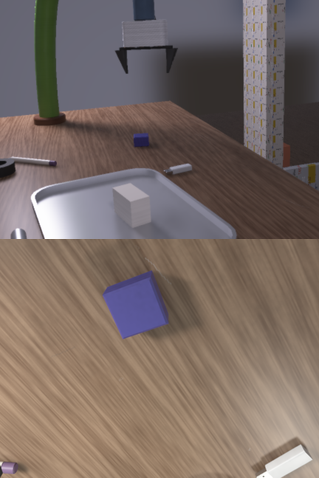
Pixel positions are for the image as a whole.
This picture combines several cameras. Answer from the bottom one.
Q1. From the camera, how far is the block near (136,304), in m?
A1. Approx. 0.202 meters.

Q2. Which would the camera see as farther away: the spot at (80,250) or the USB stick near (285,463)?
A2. The USB stick near (285,463).

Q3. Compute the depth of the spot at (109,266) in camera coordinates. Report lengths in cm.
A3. Approx. 21.2 centimeters.

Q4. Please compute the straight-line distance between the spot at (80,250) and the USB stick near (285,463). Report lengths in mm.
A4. Approx. 240 millimeters.

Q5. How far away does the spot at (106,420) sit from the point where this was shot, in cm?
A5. Approx. 27.2 centimeters.

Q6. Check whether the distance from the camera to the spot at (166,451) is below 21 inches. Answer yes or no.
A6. Yes.

